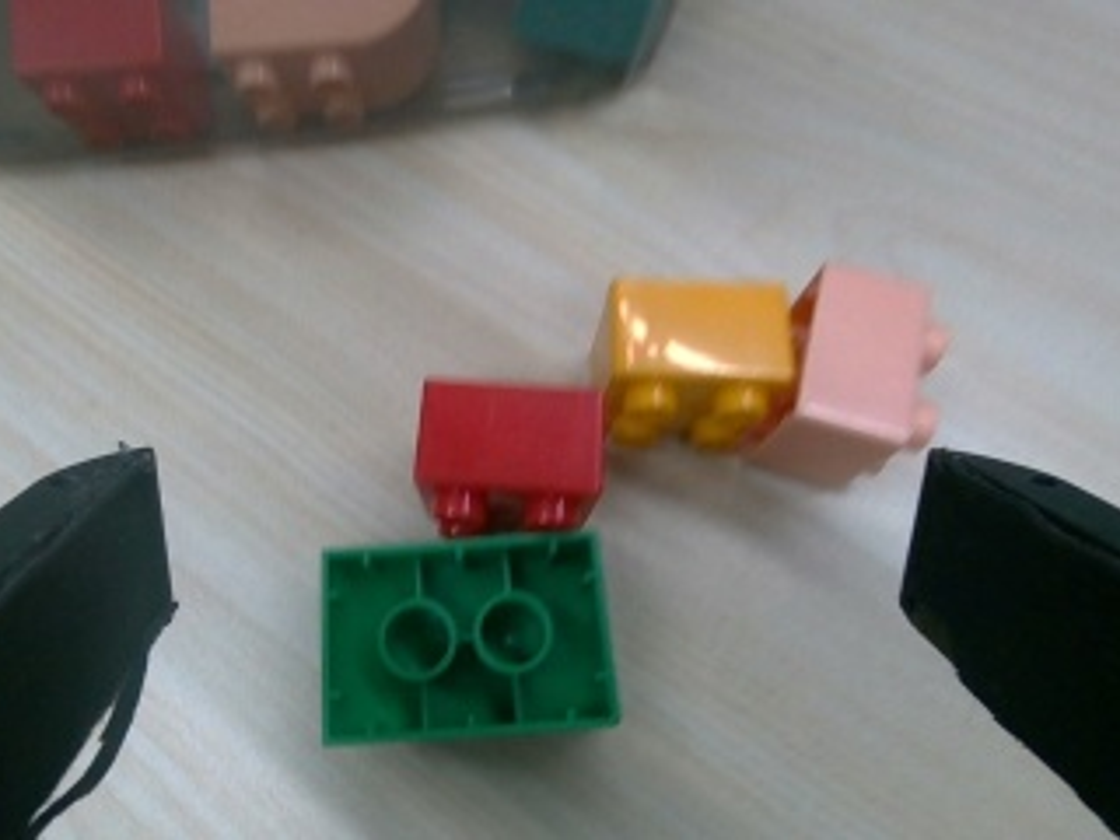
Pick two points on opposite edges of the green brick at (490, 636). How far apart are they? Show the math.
Actual size ≈ 4.8 cm
Edges: (322, 646), (605, 630)
Size in the image = √((605 - 322)² + (646 - 630)²) = 283 px
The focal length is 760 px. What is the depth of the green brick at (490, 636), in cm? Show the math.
Depth = focal length · actual size / size in the image = 760 · 4.8 / 283 = 12.9 cm
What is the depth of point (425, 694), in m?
0.13
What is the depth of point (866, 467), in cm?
14.0
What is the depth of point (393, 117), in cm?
18.3
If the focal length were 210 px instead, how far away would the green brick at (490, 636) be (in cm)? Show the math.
Depth = focal length · actual size / size in the image = 210 · 4.8 / 283 = 3.6 cm
